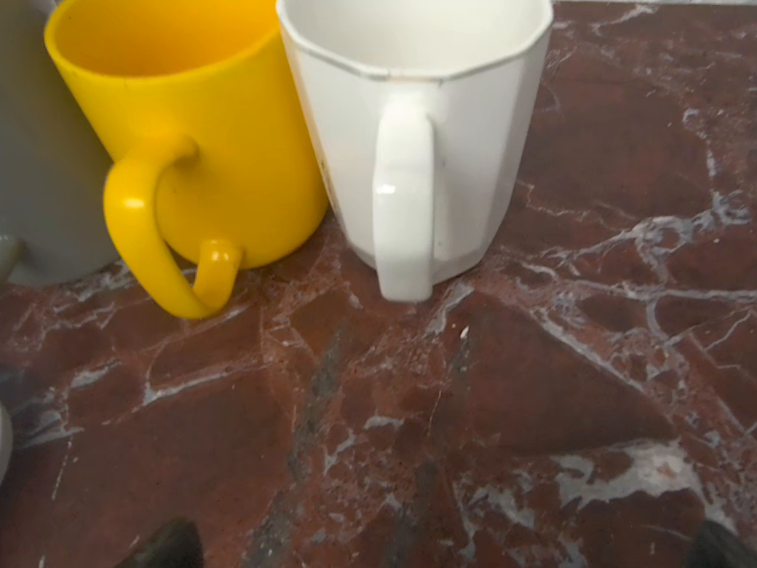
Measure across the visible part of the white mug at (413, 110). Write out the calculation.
Actual span ~ 7.3 cm
Opposite edges: (312, 140), (541, 73)
Apparent span = sqrt((541 - 312)**2 + (140 - 73)**2) = 239 px
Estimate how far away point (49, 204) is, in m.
0.193
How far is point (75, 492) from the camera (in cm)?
17.2
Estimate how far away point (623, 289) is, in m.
0.224
